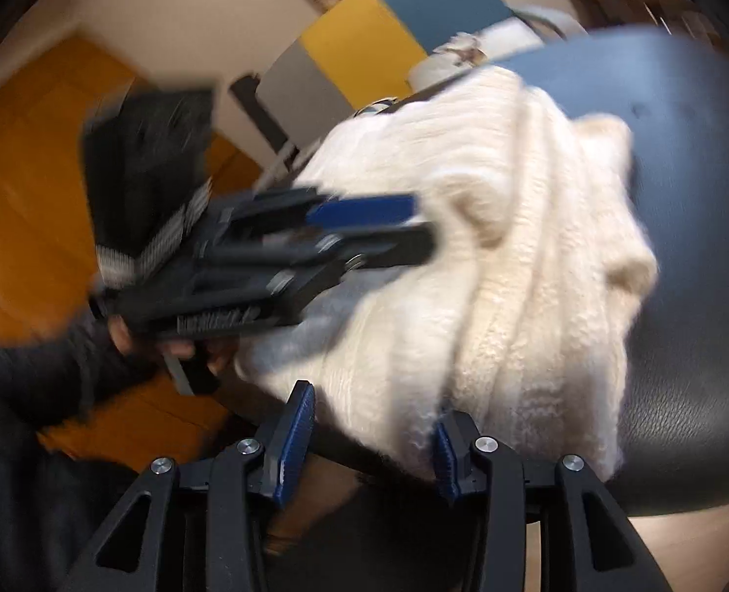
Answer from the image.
1. From this vantage point, how far off is point (x=282, y=106)? Use a full sentence.
Point (x=282, y=106) has a depth from the camera of 1.229 metres.
2. Straight-line distance, point (x=432, y=343) to point (x=282, y=106)? Tell me briefly.
Straight-line distance, point (x=432, y=343) to point (x=282, y=106): 1.521 metres.
3. What distance is point (x=432, y=343) from the camera at? Use a full sentence.
The camera is separated from point (x=432, y=343) by 0.112 metres.
4. Find which of point (x=385, y=331) and point (x=160, y=448) lies farther from the camera. Use a full sentence.
Measured from the camera, the farther of point (x=385, y=331) and point (x=160, y=448) is point (x=160, y=448).
5. If I'm looking through this camera, how far away is point (x=202, y=214)? Use a full sentence.
Point (x=202, y=214) has a depth from the camera of 0.157 metres.
6. Could you check if point (x=195, y=230) is closer to the camera than 0.06 metres?
no
7. What is the distance between point (x=385, y=331) and point (x=202, y=214), measured point to point? Use a full sentence.
The Euclidean distance from point (x=385, y=331) to point (x=202, y=214) measures 0.126 metres.
8. Say how far point (x=160, y=448) is from point (x=451, y=63). Use a full sentence.
Point (x=160, y=448) and point (x=451, y=63) are 1.991 metres apart.
